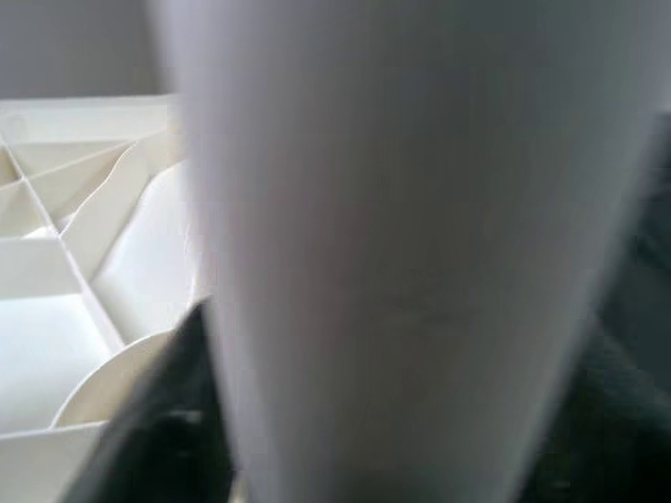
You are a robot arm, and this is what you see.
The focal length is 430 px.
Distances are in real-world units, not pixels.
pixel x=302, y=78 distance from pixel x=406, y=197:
17 millimetres
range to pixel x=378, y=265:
50 millimetres
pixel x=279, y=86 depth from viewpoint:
47 millimetres
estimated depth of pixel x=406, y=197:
47 millimetres
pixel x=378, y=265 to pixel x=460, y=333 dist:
15 millimetres
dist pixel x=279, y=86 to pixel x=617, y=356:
64 millimetres
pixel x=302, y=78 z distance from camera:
45 millimetres
